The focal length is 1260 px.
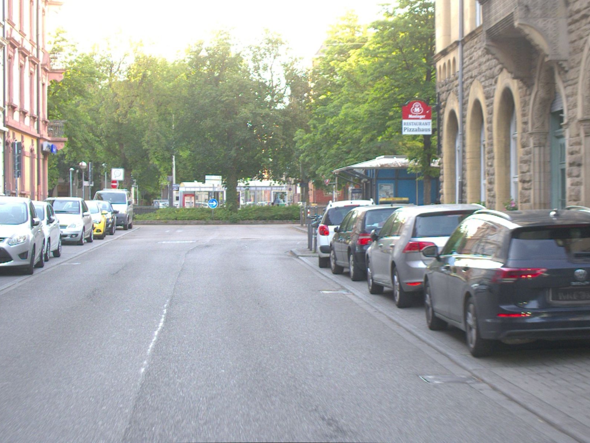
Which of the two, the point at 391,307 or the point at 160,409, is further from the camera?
the point at 391,307

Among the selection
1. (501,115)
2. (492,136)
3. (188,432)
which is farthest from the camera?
(492,136)

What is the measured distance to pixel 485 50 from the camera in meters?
30.2

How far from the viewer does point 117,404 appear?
986cm

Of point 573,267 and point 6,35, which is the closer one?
point 573,267

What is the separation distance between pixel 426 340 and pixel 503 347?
7.44 feet

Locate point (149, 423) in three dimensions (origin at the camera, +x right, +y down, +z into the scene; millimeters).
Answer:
(-1039, 1434, 9034)

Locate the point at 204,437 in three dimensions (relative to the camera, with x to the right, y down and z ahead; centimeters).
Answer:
(-61, 145, 853)

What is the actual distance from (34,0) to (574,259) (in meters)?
50.7

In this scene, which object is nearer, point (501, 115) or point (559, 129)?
point (559, 129)

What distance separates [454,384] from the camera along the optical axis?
1137cm

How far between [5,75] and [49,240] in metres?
25.7

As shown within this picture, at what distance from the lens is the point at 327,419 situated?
9312 mm

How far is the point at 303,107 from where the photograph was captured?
3109 inches

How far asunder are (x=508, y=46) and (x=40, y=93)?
3934 cm

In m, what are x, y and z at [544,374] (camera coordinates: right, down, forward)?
(2.26, 1.38, 11.49)

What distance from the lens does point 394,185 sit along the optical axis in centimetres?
5329

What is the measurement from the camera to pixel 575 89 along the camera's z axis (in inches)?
888

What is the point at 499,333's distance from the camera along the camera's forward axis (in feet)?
39.3

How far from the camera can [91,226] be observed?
137 feet

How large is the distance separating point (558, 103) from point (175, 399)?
1592cm

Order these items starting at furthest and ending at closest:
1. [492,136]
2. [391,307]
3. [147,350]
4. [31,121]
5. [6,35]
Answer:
[31,121] → [6,35] → [492,136] → [391,307] → [147,350]

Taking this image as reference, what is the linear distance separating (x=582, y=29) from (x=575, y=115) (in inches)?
59.8
